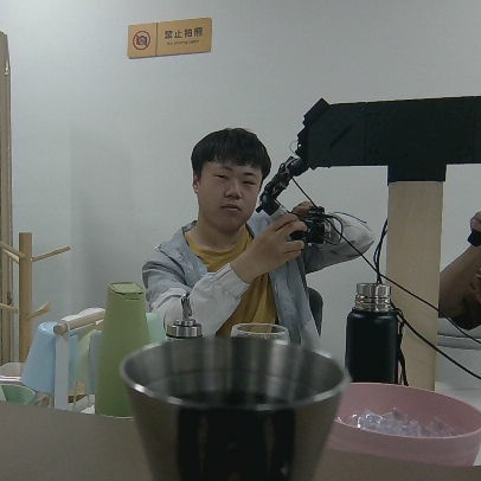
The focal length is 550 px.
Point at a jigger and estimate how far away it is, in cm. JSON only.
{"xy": [233, 414], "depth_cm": 12.4}
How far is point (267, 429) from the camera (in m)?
0.127
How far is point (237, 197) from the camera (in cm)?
138.7
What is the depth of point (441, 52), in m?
2.172
